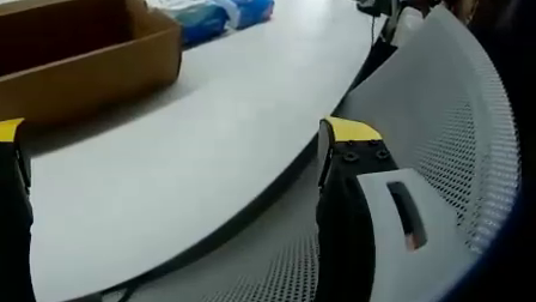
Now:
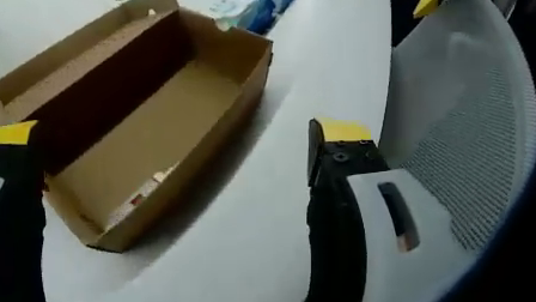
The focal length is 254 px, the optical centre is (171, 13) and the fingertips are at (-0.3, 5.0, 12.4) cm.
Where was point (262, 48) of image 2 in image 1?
[167, 27]
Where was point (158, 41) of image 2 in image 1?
[100, 9]
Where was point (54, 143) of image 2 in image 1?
out of view
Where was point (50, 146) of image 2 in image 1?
out of view
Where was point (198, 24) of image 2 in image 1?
[136, 4]
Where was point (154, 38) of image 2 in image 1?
[97, 6]
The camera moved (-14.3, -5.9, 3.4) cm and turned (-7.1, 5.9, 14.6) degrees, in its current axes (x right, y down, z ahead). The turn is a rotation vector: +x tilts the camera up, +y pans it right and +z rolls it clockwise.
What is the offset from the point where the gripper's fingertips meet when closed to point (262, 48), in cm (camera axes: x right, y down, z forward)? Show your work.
In image 1: (167, 27)
Lens distortion: small
Corrected for the turn = (167, 27) rotated by (7.1, -5.9, -14.6) degrees = (141, 0)
Parallax in x = 141 − 262 = -121 px
Pixels from centre = 141 − 171 = -30 px
Depth = (focal length × move right − pixels from centre × move ahead) ÷ parallax = (254 × (-14.3) − (-30) × 3.4) ÷ (-121) = (-3632.2 − (-102)) ÷ (-121) = -3530.2 ÷ (-121) = 29.2 cm
Right of the camera ≈ 11.1 cm
Down from the camera ≈ 4.2 cm
Offset = (right, down, depth) − fingertips = (11.1, 4.2, 29.2) − (-0.3, 5.0, 12.4) = (11.4, -0.8, 16.8) cm
If I closed now, would that point be between the fingertips? no
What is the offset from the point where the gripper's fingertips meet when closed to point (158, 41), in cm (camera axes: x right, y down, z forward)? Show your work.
In image 1: (100, 9)
Lens distortion: small
Corrected for the turn = (100, 9) rotated by (7.1, -5.9, -14.6) degrees = (68, -1)
Parallax in x = 68 − 158 = -90 px
Pixels from centre = 68 − 171 = -103 px
Depth = (focal length × move right − pixels from centre × move ahead) ÷ parallax = (254 × (-14.3) − (-103) × 3.4) ÷ (-90) = (-3632.2 − (-350.2)) ÷ (-90) = -3282 ÷ (-90) = 36.5 cm
Right of the camera = (x − centre x) × depth ÷ focal length = (158 − 171) × 36.5 ÷ 254 = -1.9 cm
Down from the camera = (y − centre y) × depth ÷ focal length = (41 − 13) × 36.5 ÷ 254 = 4.0 cm
Offset = (right, down, depth) − fingertips = (-1.9, 4.0, 36.5) − (-0.3, 5.0, 12.4) = (-1.6, -1.0, 24.1) cm
If I closed now, would that point be between the fingertips? no
